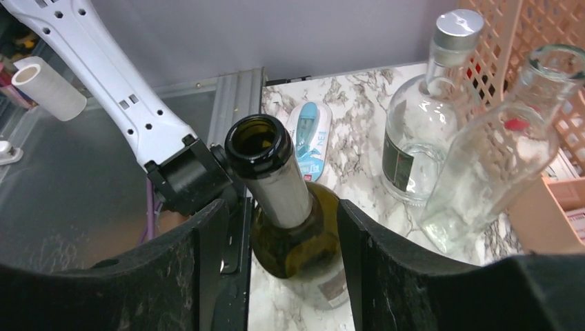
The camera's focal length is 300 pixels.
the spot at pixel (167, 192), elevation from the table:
13.5 cm
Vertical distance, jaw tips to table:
25.0 cm
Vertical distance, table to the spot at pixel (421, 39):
1.8 cm
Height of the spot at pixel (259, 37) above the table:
7.1 cm
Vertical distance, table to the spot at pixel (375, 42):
2.8 cm
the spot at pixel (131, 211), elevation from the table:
0.0 cm
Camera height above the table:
38.4 cm
